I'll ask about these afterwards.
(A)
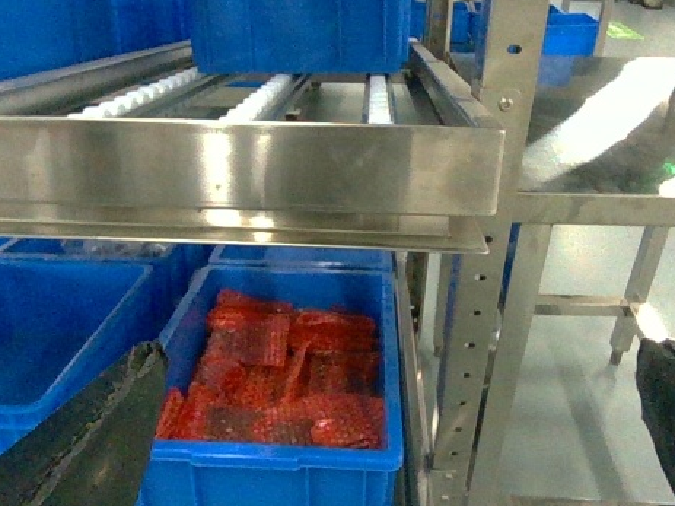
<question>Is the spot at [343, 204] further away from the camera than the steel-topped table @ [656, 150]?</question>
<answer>No</answer>
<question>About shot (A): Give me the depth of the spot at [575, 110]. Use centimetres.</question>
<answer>It's about 86.6cm away.</answer>
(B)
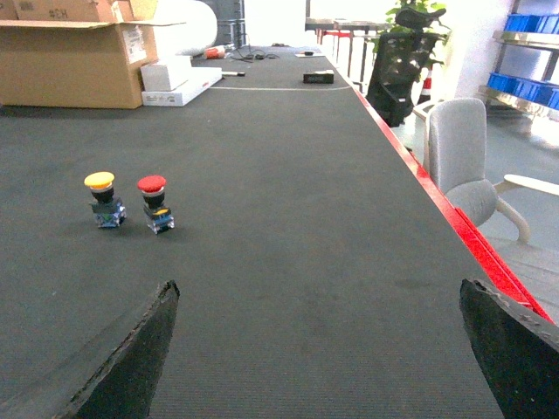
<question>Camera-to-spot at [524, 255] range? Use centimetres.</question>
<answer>It's roughly 107.1cm from the lens.</answer>
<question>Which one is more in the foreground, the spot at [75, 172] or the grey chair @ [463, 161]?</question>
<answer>The spot at [75, 172], by the look of it.</answer>
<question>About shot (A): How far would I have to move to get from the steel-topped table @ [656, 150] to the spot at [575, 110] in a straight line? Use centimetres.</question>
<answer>Around 16.0cm, point to point.</answer>
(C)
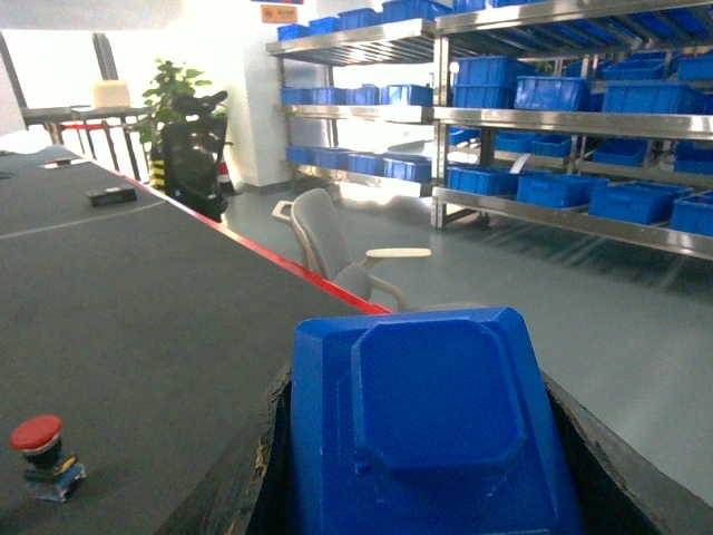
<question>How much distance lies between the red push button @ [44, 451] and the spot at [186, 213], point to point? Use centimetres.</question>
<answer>~100.9cm</answer>
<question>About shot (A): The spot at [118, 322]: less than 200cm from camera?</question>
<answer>Yes</answer>
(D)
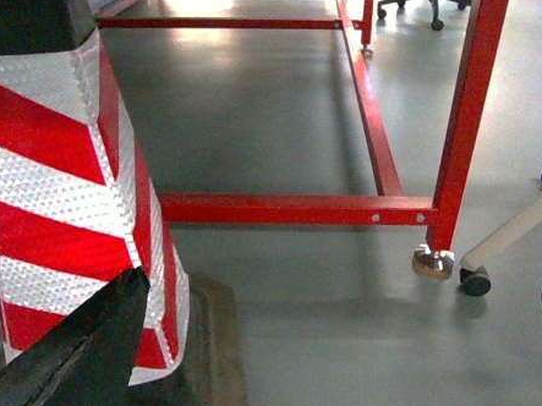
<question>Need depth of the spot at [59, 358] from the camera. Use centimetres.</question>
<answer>The camera is 7.6cm from the spot at [59, 358].</answer>
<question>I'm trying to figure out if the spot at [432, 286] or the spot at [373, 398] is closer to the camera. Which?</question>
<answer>Closer: the spot at [373, 398]</answer>
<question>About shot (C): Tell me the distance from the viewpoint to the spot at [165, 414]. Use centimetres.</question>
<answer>52.8cm or so.</answer>
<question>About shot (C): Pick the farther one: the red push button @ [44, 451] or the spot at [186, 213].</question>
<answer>Looks like the spot at [186, 213].</answer>
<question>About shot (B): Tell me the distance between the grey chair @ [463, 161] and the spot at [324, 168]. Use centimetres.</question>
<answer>53.0cm or so.</answer>
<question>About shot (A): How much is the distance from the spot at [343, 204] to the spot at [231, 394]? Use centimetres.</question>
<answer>That's roughly 52.3cm.</answer>
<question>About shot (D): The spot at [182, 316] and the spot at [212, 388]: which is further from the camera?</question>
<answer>The spot at [212, 388] is farther.</answer>
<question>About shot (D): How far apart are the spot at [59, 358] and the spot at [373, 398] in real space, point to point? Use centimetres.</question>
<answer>Straight line: 72.8cm.</answer>
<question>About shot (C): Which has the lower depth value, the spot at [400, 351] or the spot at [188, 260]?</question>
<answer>The spot at [400, 351] is in front.</answer>
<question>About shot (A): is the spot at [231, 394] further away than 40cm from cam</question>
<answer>Yes</answer>
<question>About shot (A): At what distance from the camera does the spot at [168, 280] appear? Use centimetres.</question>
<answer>The depth is 116.7cm.</answer>
